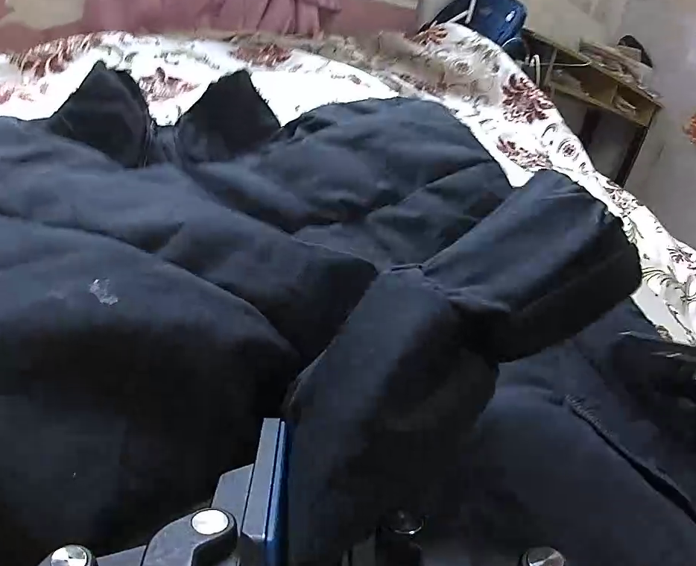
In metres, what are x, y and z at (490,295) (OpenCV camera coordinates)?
(0.028, 0.002, 0.088)

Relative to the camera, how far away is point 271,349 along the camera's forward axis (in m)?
0.164

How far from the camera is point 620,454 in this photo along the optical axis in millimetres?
172

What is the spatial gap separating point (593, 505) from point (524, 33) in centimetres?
146.3

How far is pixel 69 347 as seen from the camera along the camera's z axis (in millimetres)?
128

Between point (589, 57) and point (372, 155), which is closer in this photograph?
point (372, 155)

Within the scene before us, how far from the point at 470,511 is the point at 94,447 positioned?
0.130 metres

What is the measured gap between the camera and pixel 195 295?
15.4cm

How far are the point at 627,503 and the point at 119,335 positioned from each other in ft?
0.647

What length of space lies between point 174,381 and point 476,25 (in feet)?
4.824

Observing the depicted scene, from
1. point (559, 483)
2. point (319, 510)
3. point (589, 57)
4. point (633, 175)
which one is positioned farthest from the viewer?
point (633, 175)

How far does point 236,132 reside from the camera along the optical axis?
404 mm

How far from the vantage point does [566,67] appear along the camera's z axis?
4.457 ft

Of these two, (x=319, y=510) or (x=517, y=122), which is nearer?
(x=319, y=510)

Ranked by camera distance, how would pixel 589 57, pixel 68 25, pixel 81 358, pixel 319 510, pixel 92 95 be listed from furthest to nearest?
pixel 589 57 → pixel 68 25 → pixel 92 95 → pixel 81 358 → pixel 319 510

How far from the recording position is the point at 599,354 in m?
0.241

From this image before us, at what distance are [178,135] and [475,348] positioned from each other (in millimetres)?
386

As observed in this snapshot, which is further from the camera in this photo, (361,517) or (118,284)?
(118,284)

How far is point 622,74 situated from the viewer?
164.8cm

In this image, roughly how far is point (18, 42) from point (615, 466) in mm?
1315

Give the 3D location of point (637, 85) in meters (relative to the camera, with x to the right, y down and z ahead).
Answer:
(1.332, -0.916, 1.659)

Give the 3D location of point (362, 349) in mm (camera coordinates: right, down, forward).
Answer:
(3, 13, 93)

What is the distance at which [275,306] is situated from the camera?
0.166m
